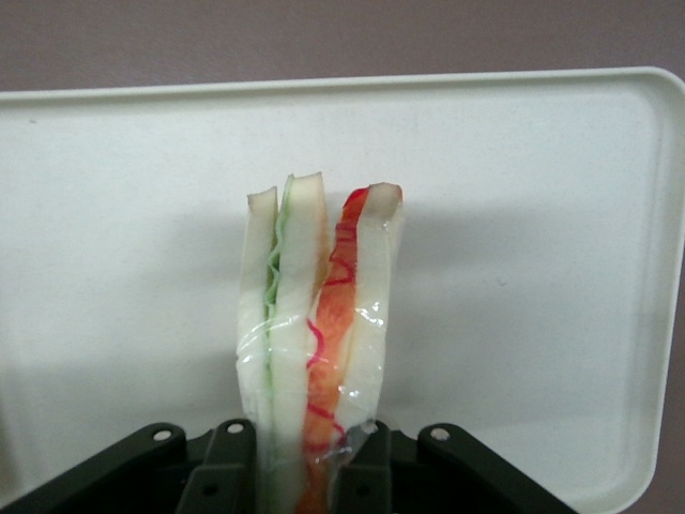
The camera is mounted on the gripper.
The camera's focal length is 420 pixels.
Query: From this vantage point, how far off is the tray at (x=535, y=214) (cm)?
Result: 22.2cm.
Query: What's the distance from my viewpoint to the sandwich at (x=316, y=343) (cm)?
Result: 11.8cm.
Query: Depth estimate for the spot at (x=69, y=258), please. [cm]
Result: 20.2cm.
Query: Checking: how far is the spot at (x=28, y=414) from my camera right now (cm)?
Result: 21.7cm.
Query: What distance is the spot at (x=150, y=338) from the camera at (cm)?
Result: 21.5cm.
